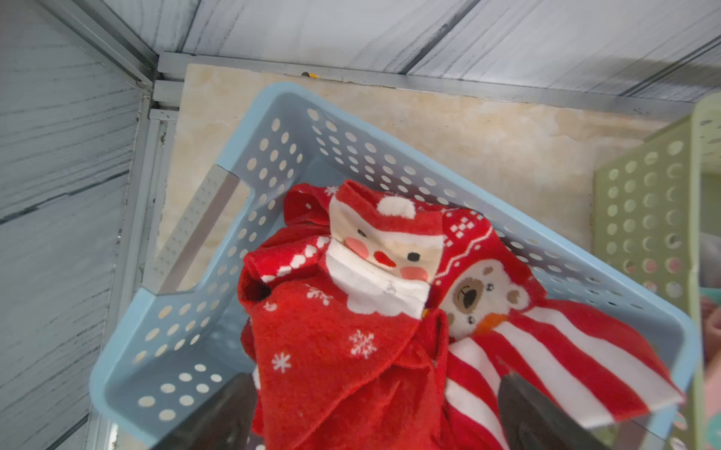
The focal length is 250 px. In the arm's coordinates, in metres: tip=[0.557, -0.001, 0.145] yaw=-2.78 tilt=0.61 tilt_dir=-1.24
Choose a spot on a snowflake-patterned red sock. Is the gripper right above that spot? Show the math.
Snowflake-patterned red sock: pixel (331, 351)
Spot straight below the gripper: (368, 349)
Error right in the picture ≈ -0.020 m
Error up in the picture ≈ -0.001 m
Picture right, in the arm's axes = (cos(yaw), sin(yaw)) = (cos(-2.78), sin(-2.78)) = (-0.935, -0.354)
Picture up, in the arm's axes = (-sin(yaw), cos(yaw)) = (0.354, -0.935)
Move = error right × picture right + error up × picture up = -0.020 × (-0.935, -0.354) + (-0.001) × (0.354, -0.935) = (0.018, 0.008) m
Goal = tip + move = (0.557, -0.001) + (0.018, 0.008) = (0.575, 0.007) m
Length of the move = √(0.018² + 0.008²) = 0.01970 m
Lined up (within 0.02 m)? 0.01970 < 0.02, so yes
